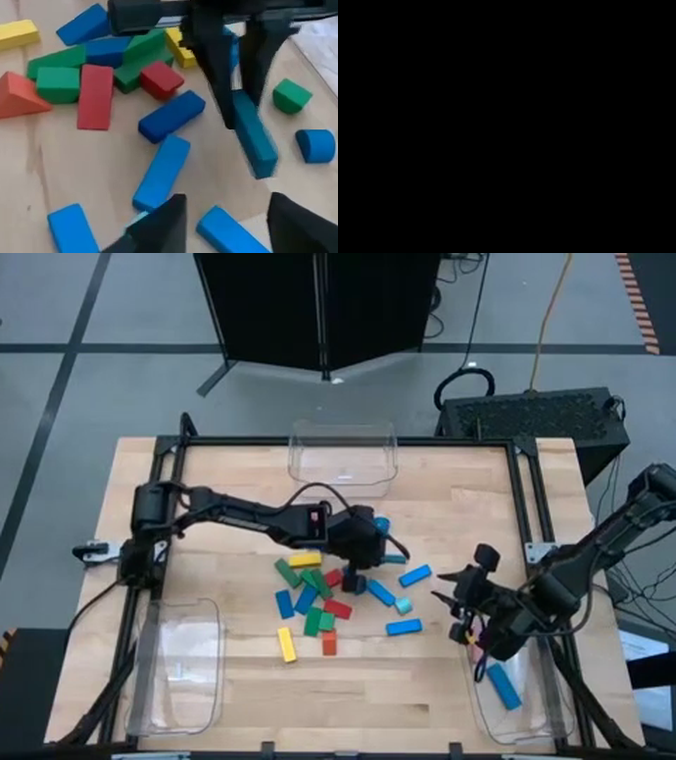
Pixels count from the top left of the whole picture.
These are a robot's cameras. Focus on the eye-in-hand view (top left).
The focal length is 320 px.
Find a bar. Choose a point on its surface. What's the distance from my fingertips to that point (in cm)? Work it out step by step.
Where the fingertips would meet: at (234, 205), depth ≈ 10.9 cm
Bar: at (251, 134), depth ≈ 22.3 cm
Ahead = object depth − fingertip depth = 22.3 − 10.9 = 11.4 cm
Right of the fingertips ≈ 2.3 cm
Down from the fingertips ≈ -2.9 cm
Straight-line distance = √(ahead² + right² + down²) = √(11.4² + 2.3² + (-2.9)²) = 12.0 cm
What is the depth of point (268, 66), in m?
0.239
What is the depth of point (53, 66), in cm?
31.9
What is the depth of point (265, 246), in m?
0.269
